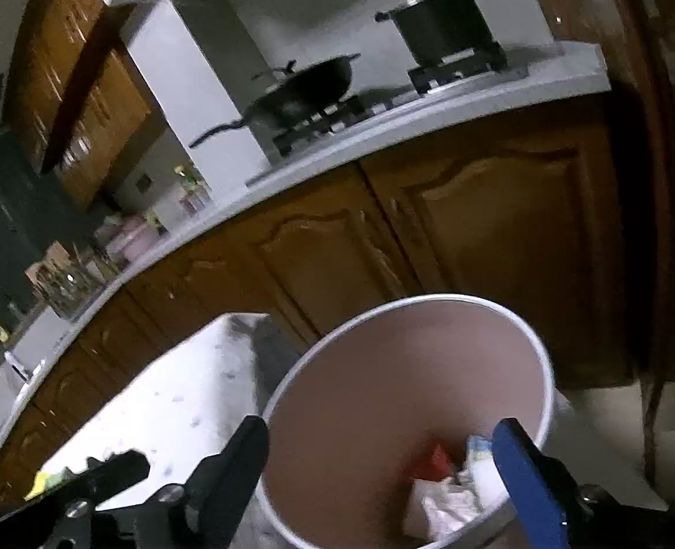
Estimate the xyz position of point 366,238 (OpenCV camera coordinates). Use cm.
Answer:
(6.1, -7.7, 76.4)

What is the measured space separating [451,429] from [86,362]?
1.595 meters

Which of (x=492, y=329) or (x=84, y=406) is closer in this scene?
(x=492, y=329)

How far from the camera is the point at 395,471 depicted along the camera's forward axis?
31.8 cm

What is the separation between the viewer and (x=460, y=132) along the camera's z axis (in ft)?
1.782

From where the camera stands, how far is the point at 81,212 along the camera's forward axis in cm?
190.7

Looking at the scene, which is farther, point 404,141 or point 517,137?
point 404,141

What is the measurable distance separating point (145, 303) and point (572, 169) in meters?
1.646

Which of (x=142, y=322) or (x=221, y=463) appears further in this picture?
(x=142, y=322)

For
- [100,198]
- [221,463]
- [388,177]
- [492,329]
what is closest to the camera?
[221,463]

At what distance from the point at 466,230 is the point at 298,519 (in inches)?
23.03

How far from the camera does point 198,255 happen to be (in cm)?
108.2

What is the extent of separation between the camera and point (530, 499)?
0.233ft

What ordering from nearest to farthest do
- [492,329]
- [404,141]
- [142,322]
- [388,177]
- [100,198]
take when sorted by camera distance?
[492,329] < [404,141] < [388,177] < [142,322] < [100,198]

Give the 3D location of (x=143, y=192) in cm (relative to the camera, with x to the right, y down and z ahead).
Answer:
(-119.4, -53.3, 194.1)

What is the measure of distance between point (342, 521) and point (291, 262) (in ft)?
2.361

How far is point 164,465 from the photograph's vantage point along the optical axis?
311mm

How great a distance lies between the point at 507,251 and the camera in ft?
2.074

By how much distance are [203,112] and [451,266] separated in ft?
3.218

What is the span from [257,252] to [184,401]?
59.7 cm

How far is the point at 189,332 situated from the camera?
1413 mm

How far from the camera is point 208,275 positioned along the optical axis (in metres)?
1.114

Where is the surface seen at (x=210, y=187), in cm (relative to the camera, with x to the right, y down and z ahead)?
(-49.9, -35.2, 132.7)
